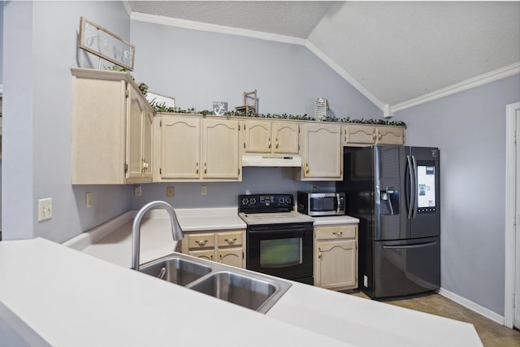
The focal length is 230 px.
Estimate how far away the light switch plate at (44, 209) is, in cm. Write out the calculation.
Edge pixels: (45, 198), (45, 220)
Real span ≈ 11.5 cm
Apparent span = 220 - 198 = 22 px
Depth = focal length × real span / apparent span = 230 × 11.5 / 22 = 120.2 cm
